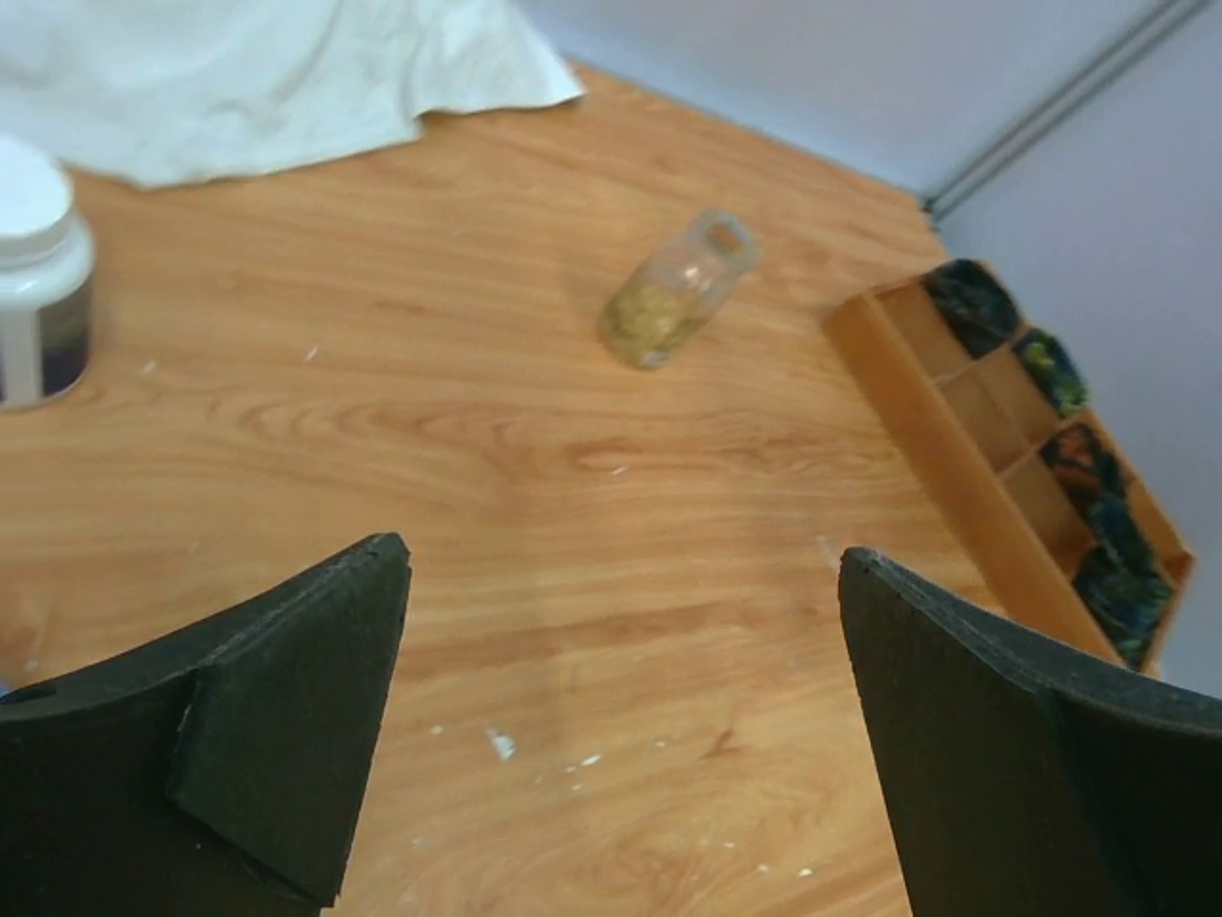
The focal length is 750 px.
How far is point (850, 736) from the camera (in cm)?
41.1
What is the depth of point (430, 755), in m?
0.287
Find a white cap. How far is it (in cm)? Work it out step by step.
Position in the image: (35, 190)
Endpoints: (36, 148), (36, 258)
Apparent size = 258 − 148 = 110 px
Physical size ≈ 3.3 cm
Distance = focal length × physical size ÷ apparent size = 750 × 3.3 ÷ 110 = 22.5 cm
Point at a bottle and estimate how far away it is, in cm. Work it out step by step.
Position in the image: (676, 291)
Endpoints: (613, 354), (742, 226)
Apparent size = √((742 − 613)² + (354 − 226)²) = 182 px
Physical size ≈ 10.3 cm
Distance = focal length × physical size ÷ apparent size = 750 × 10.3 ÷ 182 = 42.4 cm
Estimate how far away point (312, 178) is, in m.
0.384
